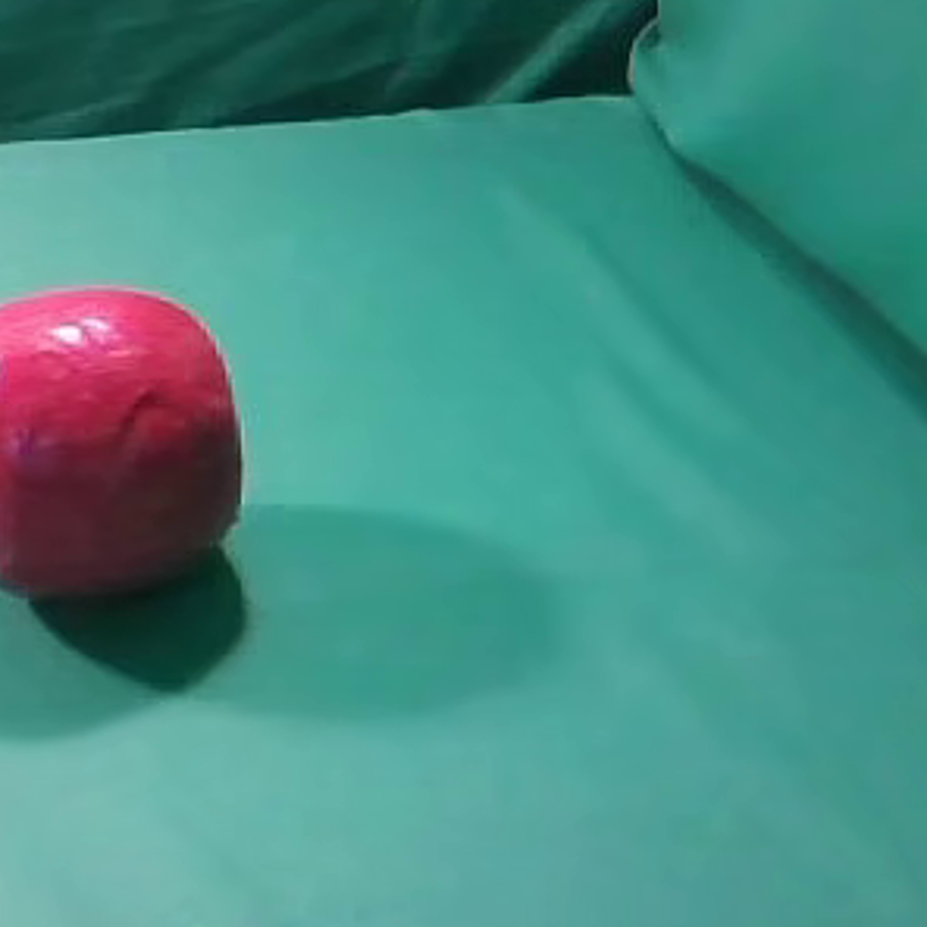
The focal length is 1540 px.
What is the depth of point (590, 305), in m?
0.519
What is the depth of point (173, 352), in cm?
36.2
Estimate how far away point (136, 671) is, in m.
0.377
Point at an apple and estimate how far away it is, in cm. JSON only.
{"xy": [89, 436], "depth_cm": 34.8}
